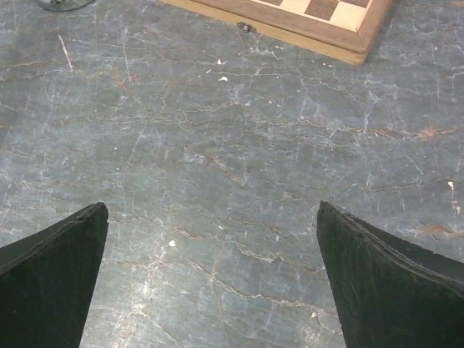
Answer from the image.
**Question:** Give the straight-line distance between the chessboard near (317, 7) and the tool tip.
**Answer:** 354 millimetres.

